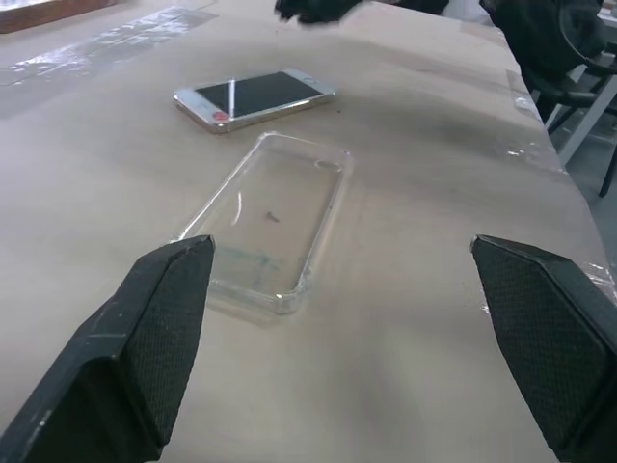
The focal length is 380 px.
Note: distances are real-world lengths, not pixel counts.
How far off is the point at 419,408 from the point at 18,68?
1.115ft

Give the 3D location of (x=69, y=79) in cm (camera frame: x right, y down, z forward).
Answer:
(-17.4, -11.2, 27.4)

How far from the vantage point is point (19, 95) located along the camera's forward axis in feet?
0.798

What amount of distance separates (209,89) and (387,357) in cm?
23.8

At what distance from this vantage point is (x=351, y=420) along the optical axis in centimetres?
11.1

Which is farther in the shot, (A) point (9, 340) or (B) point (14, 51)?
(B) point (14, 51)

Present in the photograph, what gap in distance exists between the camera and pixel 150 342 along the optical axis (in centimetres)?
6.4

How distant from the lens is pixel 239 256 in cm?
15.9

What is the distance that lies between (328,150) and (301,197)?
56mm

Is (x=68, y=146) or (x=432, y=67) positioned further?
(x=432, y=67)

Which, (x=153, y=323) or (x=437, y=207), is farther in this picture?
(x=437, y=207)

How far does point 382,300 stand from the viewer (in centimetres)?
15.0

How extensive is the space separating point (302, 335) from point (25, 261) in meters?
0.106

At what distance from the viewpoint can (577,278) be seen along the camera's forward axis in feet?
0.229

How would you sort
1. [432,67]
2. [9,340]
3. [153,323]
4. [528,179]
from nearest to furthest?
[153,323] → [9,340] → [528,179] → [432,67]

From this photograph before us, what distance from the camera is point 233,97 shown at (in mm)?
276

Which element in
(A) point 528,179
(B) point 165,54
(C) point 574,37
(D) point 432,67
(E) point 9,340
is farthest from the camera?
(C) point 574,37

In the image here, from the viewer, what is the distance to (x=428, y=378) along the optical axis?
124mm

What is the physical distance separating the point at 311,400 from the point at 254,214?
95mm

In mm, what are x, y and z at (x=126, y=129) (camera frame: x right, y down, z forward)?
(-110, -62, 228)

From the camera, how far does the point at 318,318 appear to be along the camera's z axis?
0.457 ft

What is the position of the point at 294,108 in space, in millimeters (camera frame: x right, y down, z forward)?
(-11, -91, 278)

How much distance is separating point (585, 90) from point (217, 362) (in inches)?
43.40
